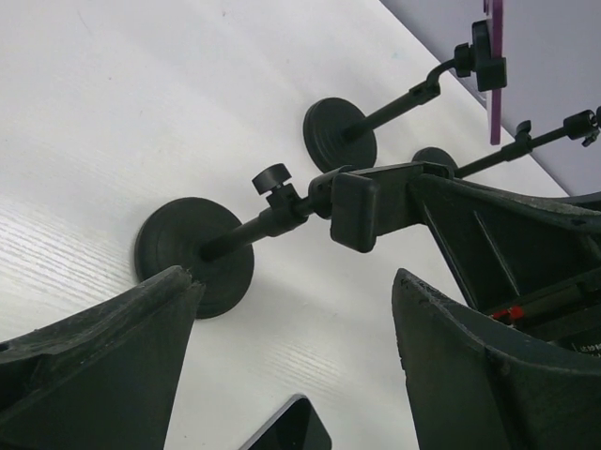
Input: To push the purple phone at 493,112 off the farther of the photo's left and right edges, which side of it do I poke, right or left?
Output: Right
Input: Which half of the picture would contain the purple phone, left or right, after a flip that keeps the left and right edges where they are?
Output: Right
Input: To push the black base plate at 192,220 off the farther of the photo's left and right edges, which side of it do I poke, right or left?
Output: Left
